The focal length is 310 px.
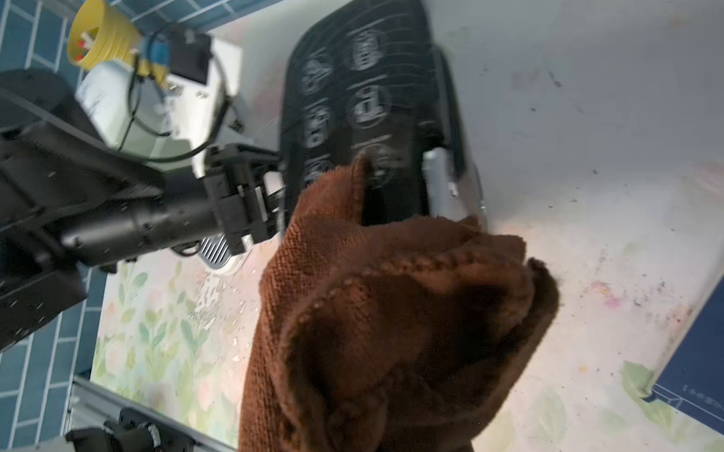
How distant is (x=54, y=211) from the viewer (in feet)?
0.58

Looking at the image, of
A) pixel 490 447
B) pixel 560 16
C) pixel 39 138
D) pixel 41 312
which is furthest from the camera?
pixel 560 16

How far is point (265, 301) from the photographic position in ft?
0.25

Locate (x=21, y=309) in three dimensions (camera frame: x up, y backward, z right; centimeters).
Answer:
(-5.2, -18.6, -22.7)

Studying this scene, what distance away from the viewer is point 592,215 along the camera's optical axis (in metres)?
0.33

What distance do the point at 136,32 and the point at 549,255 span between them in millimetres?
749

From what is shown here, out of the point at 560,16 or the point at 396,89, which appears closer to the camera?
the point at 396,89

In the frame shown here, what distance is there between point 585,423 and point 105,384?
80.6 centimetres

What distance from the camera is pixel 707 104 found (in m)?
0.32

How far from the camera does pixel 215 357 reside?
47.8 cm

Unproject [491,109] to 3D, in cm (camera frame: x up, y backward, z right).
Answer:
(12.7, -39.4, 15.1)

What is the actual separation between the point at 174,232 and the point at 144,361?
0.48 meters

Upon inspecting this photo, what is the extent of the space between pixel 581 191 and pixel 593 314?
0.12 meters

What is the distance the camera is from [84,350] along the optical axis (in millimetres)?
640

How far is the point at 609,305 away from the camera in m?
0.31

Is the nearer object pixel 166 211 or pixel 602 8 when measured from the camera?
pixel 166 211

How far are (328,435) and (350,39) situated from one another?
200 millimetres

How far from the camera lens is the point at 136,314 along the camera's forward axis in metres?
0.58

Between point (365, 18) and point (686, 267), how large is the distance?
0.34 metres

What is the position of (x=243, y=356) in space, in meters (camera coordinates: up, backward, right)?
(-0.191, -0.457, -0.187)

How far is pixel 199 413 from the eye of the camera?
467 mm

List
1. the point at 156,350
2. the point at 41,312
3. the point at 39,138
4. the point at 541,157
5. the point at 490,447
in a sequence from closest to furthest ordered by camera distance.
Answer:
1. the point at 39,138
2. the point at 41,312
3. the point at 490,447
4. the point at 541,157
5. the point at 156,350

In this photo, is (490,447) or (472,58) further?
(472,58)
